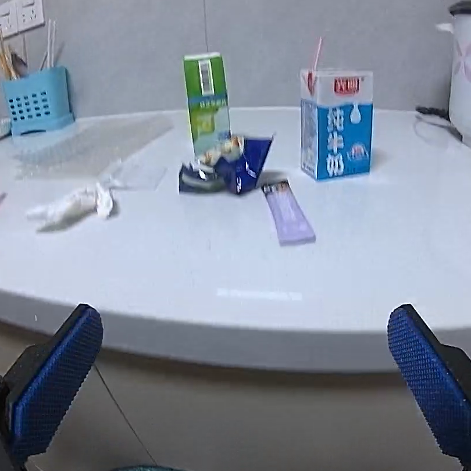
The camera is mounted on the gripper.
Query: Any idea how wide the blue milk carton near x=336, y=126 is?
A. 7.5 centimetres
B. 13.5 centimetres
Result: A
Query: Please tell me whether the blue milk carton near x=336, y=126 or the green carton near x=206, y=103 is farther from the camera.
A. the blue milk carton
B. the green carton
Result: B
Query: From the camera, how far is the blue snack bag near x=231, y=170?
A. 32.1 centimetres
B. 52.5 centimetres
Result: A
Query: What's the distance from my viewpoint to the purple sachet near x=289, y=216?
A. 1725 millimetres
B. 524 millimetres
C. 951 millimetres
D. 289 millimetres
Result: D
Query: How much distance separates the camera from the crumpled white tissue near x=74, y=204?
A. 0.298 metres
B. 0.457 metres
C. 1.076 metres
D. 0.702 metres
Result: A
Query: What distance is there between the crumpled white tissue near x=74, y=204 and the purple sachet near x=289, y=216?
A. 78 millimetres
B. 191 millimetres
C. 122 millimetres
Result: B
